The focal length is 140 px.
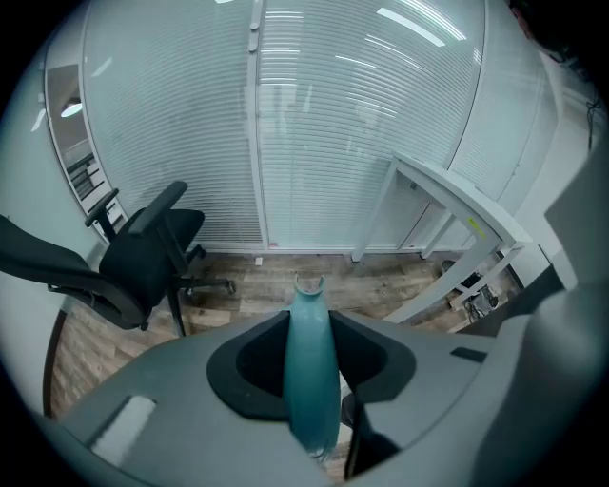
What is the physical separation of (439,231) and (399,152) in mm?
905

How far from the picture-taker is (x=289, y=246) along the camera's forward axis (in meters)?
1.01

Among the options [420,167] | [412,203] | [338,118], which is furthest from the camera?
[412,203]

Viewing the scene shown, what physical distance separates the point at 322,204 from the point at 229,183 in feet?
1.66

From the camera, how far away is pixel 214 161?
558 millimetres

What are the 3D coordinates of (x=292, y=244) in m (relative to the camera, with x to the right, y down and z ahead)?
(-0.105, 0.018, 1.004)

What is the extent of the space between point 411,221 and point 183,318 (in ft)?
5.42

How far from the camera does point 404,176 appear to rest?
0.63 m

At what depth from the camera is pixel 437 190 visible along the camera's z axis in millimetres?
361

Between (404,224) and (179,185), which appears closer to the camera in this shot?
(179,185)

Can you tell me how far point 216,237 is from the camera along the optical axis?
89.7cm

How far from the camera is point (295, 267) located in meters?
0.97

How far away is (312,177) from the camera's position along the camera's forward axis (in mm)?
671

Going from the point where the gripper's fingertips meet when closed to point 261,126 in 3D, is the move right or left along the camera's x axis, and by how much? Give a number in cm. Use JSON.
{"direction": "left", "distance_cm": 19.9}

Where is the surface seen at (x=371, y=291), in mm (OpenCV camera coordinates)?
(431, 332, 894)

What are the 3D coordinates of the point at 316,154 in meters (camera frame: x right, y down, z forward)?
(0.040, -0.400, 0.594)

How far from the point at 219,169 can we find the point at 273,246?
23.23 inches

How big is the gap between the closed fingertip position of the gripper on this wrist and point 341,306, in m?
0.80

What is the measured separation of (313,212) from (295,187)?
0.606 ft

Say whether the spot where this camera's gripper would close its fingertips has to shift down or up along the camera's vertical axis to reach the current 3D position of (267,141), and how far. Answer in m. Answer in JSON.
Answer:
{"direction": "up", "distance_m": 0.490}

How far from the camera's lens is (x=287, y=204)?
77.5 cm

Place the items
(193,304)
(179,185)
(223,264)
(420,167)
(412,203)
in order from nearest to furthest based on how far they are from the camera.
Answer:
(179,185), (420,167), (193,304), (412,203), (223,264)

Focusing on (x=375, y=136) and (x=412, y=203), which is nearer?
(x=375, y=136)

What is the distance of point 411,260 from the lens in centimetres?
111.3

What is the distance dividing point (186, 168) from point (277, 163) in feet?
1.57

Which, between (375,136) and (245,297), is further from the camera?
(245,297)

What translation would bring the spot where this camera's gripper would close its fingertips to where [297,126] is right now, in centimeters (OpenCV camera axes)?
(-5.0, -53.3, 39.2)
